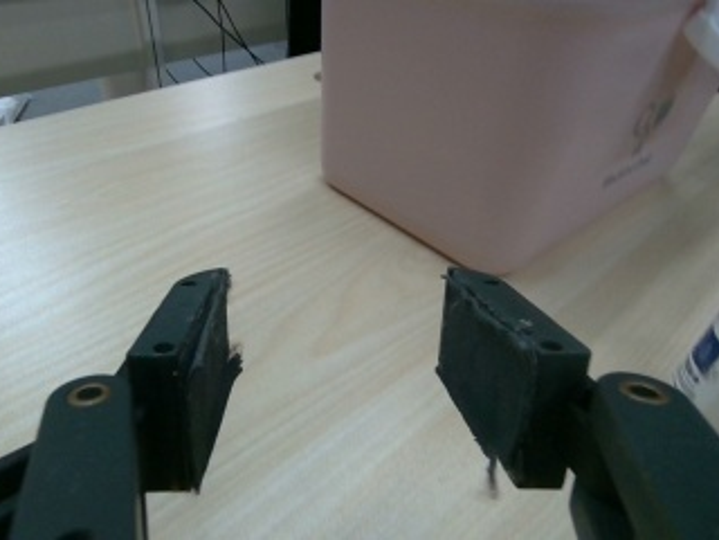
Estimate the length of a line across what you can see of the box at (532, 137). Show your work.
True span: about 24.4 cm
Edge pixels: (322, 137), (688, 137)
Span in pixels = 688 - 322 = 366 px
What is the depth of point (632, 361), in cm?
21.0
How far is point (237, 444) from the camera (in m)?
0.177
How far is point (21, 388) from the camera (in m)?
0.195
